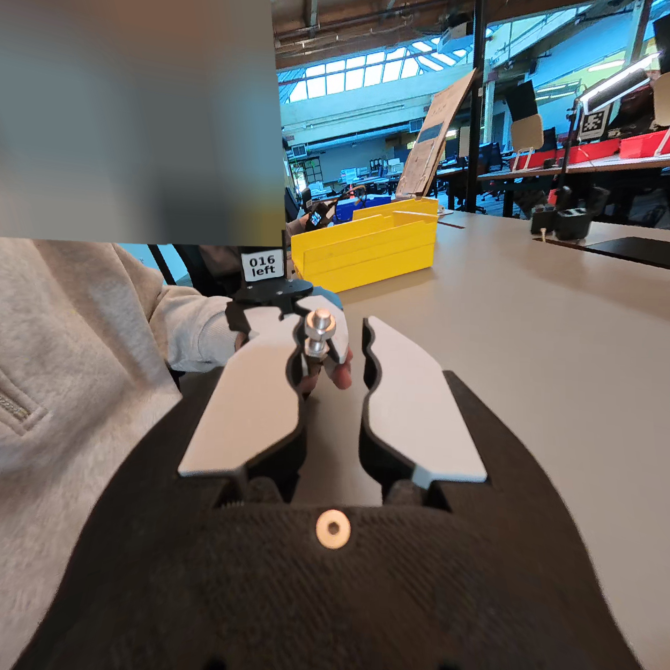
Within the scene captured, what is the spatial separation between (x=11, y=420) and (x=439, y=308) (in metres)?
0.464

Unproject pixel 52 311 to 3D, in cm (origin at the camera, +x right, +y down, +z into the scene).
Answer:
(-22.7, -1.9, 22.6)

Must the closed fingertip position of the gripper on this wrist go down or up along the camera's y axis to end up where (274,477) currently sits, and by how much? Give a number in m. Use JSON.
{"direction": "down", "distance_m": 0.043}

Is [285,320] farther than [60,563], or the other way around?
[60,563]

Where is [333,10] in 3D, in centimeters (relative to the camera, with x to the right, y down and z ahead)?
(-2.4, -501.3, 434.4)

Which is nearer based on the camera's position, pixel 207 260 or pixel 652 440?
pixel 652 440

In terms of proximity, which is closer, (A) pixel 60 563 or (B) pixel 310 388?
(A) pixel 60 563

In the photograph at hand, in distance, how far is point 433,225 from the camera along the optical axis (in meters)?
0.561

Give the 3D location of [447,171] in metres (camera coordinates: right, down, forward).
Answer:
(1.555, -2.261, 3.896)

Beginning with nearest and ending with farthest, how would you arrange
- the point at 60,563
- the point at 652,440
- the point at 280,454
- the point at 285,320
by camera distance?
the point at 280,454
the point at 285,320
the point at 60,563
the point at 652,440

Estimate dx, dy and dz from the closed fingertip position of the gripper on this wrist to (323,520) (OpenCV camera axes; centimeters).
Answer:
(-0.2, 4.2, -9.3)

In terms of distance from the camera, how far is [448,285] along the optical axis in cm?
51.4

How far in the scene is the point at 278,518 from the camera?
0.170 ft

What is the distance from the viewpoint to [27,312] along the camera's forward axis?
20.6 cm

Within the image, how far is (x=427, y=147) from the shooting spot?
1198 mm

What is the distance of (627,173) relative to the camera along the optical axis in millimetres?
1566

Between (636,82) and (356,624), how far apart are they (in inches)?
99.39

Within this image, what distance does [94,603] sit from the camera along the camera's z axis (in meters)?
0.044

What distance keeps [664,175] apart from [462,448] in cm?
226.8

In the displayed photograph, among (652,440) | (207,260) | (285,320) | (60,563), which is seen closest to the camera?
(285,320)

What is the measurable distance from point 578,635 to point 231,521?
0.056 m

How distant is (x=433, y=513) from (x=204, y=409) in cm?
6.2

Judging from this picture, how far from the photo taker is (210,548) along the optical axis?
0.048m

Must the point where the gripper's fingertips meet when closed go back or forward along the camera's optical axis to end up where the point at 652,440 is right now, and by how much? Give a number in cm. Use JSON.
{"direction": "forward", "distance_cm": 5.4}

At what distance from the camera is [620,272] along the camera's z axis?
17.03 inches

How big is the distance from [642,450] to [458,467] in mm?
232

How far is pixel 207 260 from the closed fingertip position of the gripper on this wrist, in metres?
1.111
